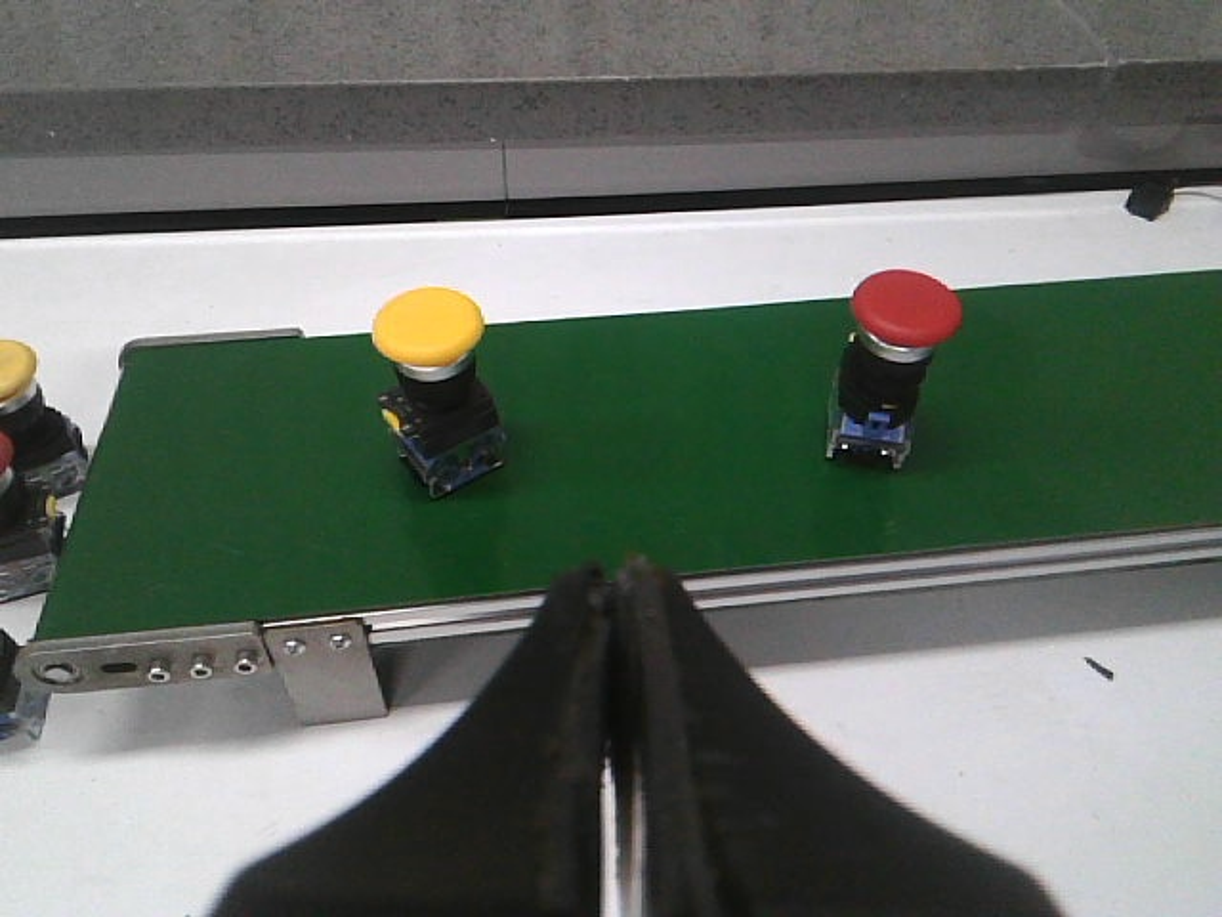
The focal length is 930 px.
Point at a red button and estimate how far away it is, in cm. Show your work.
Position in the image: (905, 306)
Edge pixels: (852, 308), (961, 308)
Size in the image = 961 − 852 = 109 px
Physical size ≈ 3.7 cm
Distance from the camera = focal length × physical size / size in the image = 930 × 3.7 / 109 = 31.6 cm
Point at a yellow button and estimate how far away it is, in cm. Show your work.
Position in the image: (426, 325)
Edge pixels: (375, 326), (484, 326)
Size in the image = 484 − 375 = 109 px
Physical size ≈ 3.7 cm
Distance from the camera = focal length × physical size / size in the image = 930 × 3.7 / 109 = 31.6 cm
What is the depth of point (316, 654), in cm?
33.3
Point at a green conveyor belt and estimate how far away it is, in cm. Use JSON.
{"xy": [252, 495], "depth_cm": 35.9}
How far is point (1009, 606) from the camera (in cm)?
41.2
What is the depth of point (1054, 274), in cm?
58.0
